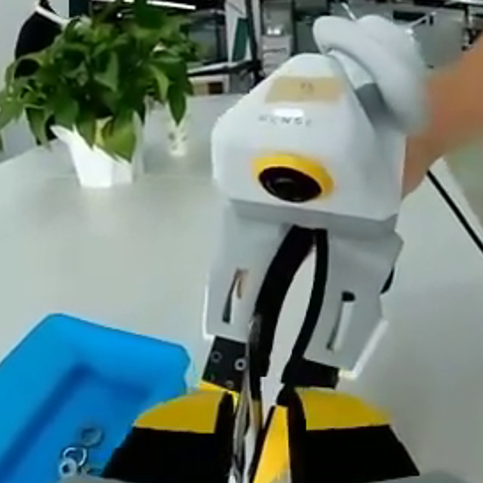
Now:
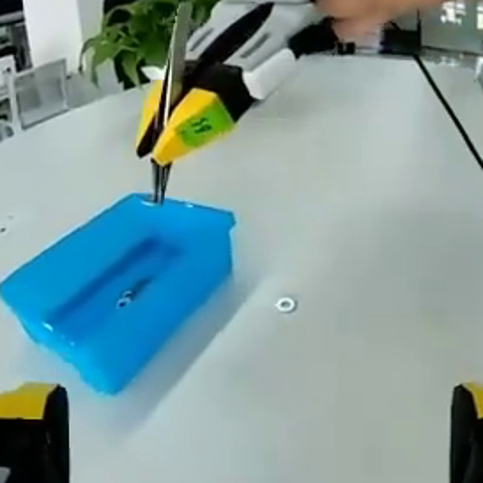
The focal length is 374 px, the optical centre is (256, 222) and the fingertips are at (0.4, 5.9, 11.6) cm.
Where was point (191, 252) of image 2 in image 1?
[141, 391]
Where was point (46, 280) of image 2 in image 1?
out of view
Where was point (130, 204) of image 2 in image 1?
[53, 325]
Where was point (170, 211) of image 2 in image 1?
[106, 337]
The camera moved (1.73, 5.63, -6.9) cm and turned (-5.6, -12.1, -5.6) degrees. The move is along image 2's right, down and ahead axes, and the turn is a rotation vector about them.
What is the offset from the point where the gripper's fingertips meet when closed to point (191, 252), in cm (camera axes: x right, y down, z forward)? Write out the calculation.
In image 1: (141, 391)
Lens distortion: too large to triangulate
Estimated depth ~ 26.0 cm
Right of the camera = (x - centre x) * depth / focal length = (191 - 256) * 26.0 / 374 = -4.5 cm
Down from the camera = (y - centre y) * depth / focal length = (252 - 222) * 26.0 / 374 = 2.1 cm
From the fingertips = (right, down, depth) - fingertips = (-4.5, 2.1, 26.0) - (0.4, 5.9, 11.6) = (-4.9, -3.8, 14.4) cm
Between the fingers? no
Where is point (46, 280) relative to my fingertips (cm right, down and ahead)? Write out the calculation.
In image 1: out of view, so can't triangulate
Estimated depth ~ 26.9 cm
Right of the camera ~ -17.1 cm
Down from the camera ~ 4.8 cm
From the fingertips = (right, down, depth) - fingertips = (-17.1, 4.8, 26.9) - (0.4, 5.9, 11.6) = (-17.5, -1.1, 15.3) cm
Between the fingers? no
